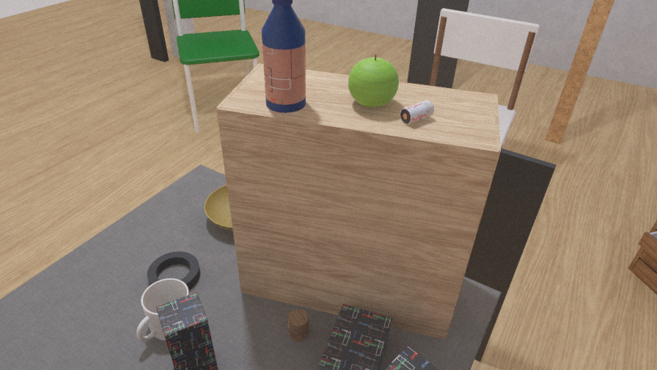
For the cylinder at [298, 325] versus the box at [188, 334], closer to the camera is the box.
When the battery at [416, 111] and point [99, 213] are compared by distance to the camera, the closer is the battery at [416, 111].
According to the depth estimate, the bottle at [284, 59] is 0.706 m from the camera.
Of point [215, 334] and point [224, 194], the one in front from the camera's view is point [215, 334].
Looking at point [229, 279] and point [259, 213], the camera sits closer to point [259, 213].
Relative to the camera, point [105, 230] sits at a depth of 1.190 m.
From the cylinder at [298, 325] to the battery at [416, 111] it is 0.471 m.
